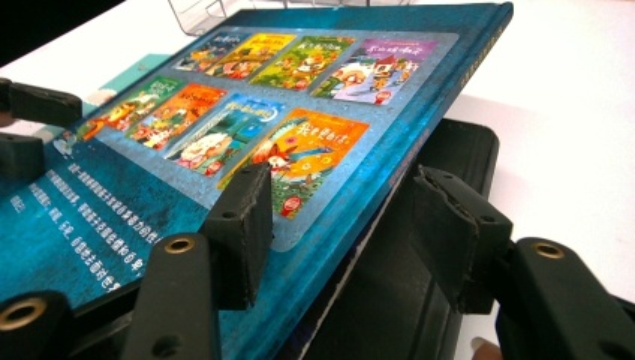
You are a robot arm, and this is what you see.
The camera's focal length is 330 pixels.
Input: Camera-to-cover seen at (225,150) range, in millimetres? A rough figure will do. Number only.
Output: 158
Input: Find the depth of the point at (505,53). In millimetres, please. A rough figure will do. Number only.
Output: 273
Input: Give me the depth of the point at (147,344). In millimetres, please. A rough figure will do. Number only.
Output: 45
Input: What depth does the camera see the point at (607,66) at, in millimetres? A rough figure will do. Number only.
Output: 245
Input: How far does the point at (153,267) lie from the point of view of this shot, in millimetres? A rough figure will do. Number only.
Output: 61
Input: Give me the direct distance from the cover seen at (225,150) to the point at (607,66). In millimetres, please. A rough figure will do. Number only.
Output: 288
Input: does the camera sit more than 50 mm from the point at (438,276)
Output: Yes.
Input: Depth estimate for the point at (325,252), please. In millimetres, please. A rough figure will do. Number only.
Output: 90
